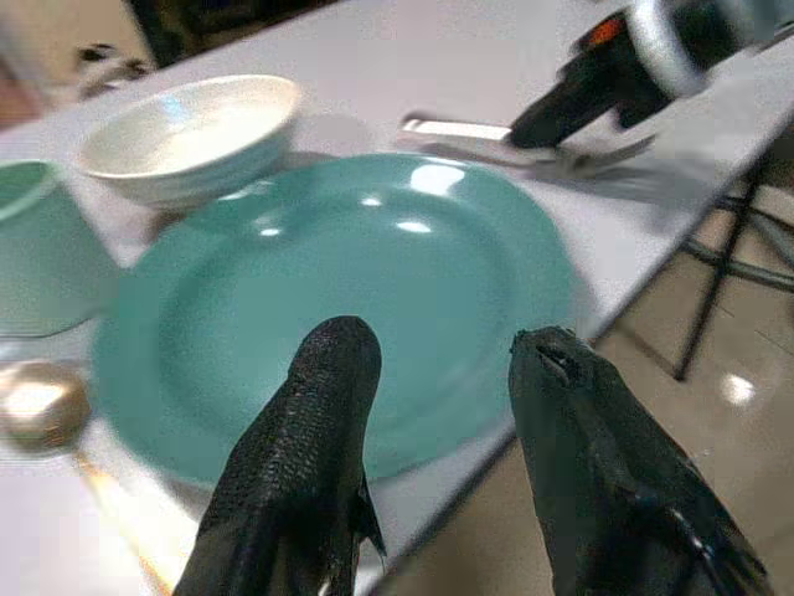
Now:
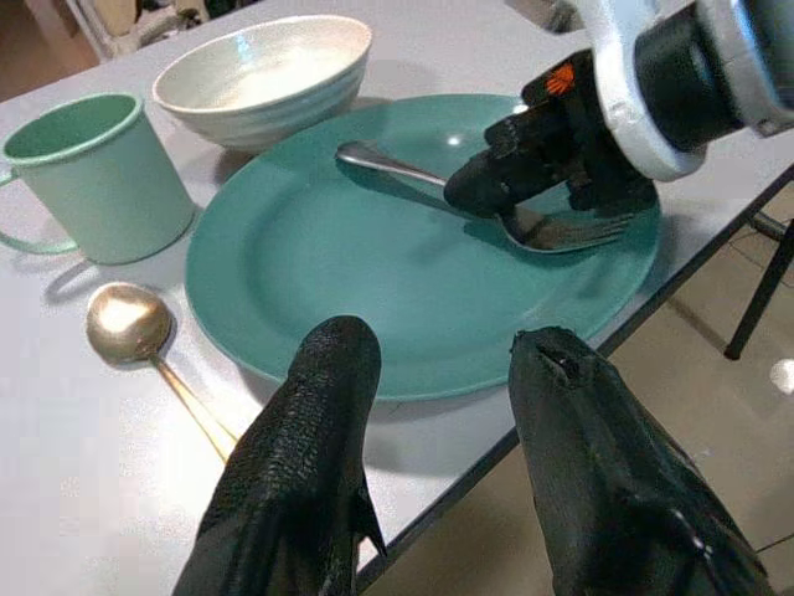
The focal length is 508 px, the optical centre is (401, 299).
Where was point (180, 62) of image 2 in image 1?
[105, 126]
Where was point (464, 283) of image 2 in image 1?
[393, 348]
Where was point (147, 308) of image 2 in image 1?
[62, 389]
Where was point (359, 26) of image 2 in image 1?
[289, 86]
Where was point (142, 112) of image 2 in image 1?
[59, 182]
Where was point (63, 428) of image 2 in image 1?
out of view
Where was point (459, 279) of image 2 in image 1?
[388, 344]
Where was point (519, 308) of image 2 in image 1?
[447, 372]
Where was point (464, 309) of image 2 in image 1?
[393, 376]
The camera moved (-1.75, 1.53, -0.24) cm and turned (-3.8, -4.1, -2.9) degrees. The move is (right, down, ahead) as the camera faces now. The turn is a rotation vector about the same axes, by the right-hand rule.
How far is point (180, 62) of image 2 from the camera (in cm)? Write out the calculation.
In image 1: (105, 126)
Lens distortion: small
Without the rotation = (105, 126) rotated by (3.8, 4.1, 2.9) degrees = (155, 81)
Parallax in x = 155 - 180 = -25 px
Pixels from centre = 155 - 401 = -246 px
Depth = (focal length * move right - pixels from centre * move ahead) / parallax = (508 * (-1.75) - (-246) * (-0.24)) / (-25) = (-889 - 59.04) / (-25) = -948.04 / (-25) = 37.9 cm
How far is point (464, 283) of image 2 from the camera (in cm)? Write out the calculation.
In image 1: (393, 348)
Lens distortion: small
Without the rotation = (393, 348) rotated by (3.8, 4.1, 2.9) degrees = (428, 315)
Parallax in x = 428 - 464 = -36 px
Pixels from centre = 428 - 401 = 27 px
Depth = (focal length * move right - pixels from centre * move ahead) / parallax = (508 * (-1.75) - 27 * (-0.24)) / (-36) = (-889 - (-6.48)) / (-36) = -882.52 / (-36) = 24.5 cm
